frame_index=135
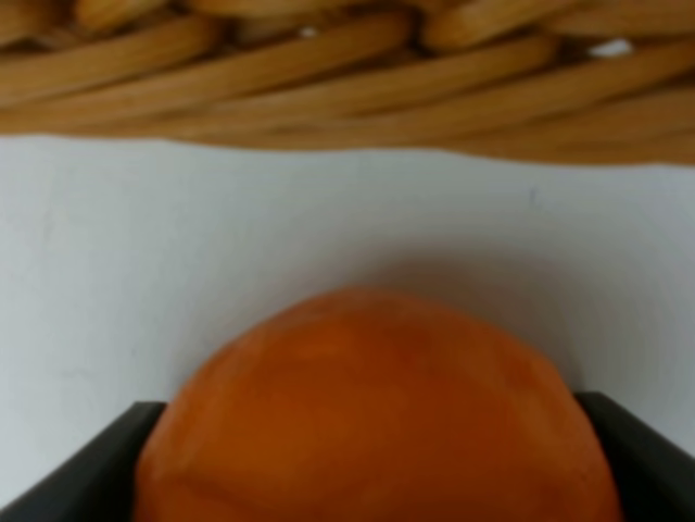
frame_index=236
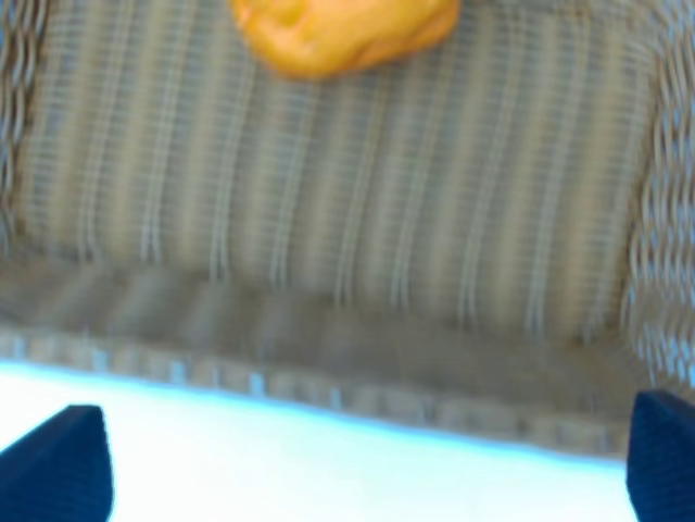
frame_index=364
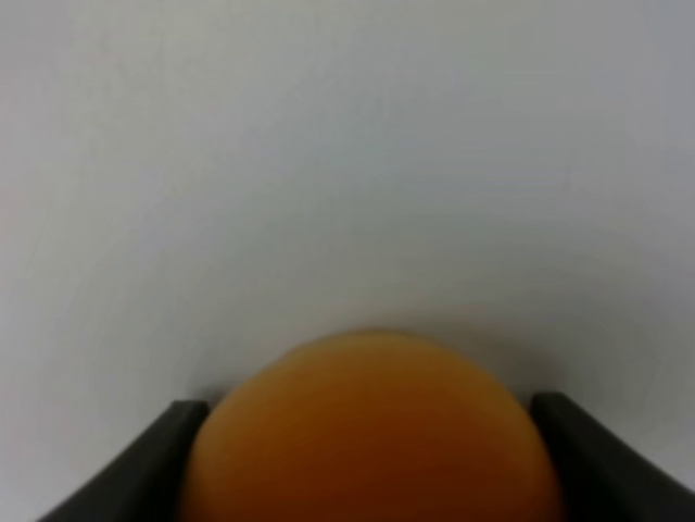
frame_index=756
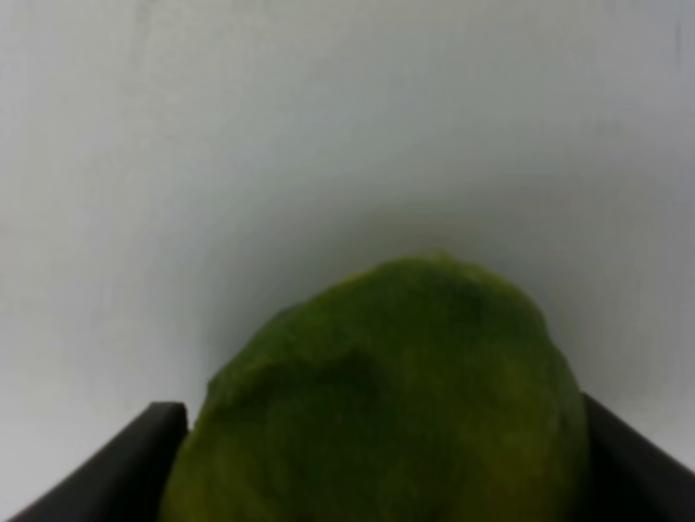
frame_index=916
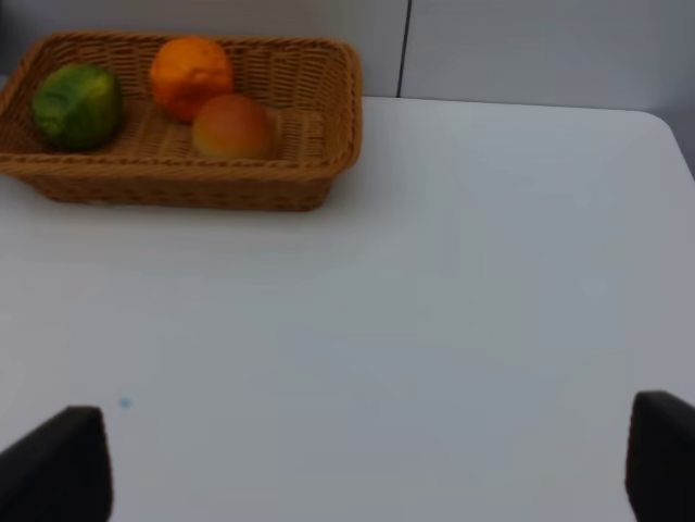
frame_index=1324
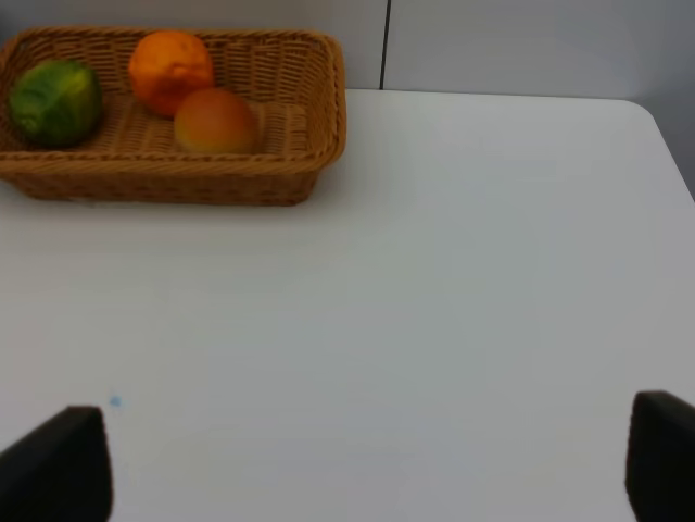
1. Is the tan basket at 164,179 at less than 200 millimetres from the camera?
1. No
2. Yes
1
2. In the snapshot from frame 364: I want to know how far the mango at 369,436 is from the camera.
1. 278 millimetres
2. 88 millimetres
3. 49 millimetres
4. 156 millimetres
2
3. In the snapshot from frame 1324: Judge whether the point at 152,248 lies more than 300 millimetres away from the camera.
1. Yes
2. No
1
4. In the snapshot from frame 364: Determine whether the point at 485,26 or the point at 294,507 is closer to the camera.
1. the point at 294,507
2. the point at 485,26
1
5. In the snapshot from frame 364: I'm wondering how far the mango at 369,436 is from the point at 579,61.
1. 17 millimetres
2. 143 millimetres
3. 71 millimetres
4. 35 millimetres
3
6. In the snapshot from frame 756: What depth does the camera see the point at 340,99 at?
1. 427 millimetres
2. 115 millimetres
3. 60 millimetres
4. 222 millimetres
2
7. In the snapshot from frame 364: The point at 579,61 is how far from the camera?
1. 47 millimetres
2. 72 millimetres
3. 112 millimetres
3
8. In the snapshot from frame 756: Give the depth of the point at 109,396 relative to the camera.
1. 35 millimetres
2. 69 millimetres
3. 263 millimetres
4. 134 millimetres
4
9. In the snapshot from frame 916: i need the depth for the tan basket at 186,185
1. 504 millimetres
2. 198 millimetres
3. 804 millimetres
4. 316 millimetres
1
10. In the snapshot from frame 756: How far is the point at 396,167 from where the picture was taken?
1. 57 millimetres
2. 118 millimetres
2
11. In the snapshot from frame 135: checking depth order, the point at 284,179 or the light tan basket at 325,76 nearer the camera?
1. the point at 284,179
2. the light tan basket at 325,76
2
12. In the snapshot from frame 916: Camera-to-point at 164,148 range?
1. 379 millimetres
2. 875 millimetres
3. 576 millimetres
3
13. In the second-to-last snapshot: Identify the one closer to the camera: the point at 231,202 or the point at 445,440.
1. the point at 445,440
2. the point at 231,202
1
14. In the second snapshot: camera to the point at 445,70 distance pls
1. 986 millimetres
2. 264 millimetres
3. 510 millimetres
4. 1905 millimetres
2
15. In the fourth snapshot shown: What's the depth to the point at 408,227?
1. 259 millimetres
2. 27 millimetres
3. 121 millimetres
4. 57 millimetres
3
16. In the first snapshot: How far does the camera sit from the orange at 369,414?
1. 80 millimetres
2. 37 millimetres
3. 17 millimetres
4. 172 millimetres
1
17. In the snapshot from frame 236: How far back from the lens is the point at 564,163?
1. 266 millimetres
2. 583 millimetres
1
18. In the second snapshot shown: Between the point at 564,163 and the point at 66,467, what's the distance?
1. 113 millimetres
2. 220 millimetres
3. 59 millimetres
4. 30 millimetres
2
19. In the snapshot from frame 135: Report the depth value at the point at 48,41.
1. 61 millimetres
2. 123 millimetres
1
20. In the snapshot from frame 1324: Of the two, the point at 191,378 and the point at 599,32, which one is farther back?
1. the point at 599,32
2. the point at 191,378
1
